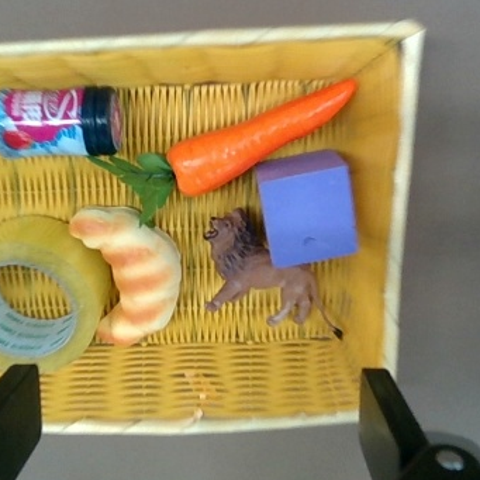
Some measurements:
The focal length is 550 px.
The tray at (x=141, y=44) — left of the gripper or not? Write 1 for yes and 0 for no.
1

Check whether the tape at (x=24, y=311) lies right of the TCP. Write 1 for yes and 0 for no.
0

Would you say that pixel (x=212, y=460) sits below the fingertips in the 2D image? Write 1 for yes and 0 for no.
1

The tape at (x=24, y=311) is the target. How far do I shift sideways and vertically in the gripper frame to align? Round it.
Left: 7 inches; down: 3 inches

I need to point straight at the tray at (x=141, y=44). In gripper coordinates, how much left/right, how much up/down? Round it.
Left: 2 inches; up: 5 inches

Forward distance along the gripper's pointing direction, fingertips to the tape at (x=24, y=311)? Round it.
Approximately 11 inches

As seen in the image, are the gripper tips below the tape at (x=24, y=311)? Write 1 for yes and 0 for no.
1

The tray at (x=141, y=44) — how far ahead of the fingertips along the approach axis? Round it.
Approximately 7 inches

